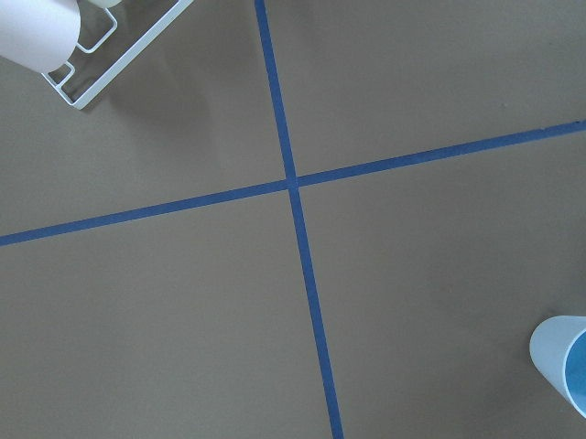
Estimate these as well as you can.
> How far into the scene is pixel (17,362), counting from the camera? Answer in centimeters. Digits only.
43.9
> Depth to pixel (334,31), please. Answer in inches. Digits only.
16.3
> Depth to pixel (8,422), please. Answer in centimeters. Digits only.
43.7
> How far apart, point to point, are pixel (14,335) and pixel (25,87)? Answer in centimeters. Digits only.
26.2
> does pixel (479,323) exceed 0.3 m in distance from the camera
Yes
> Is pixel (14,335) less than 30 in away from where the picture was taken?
Yes
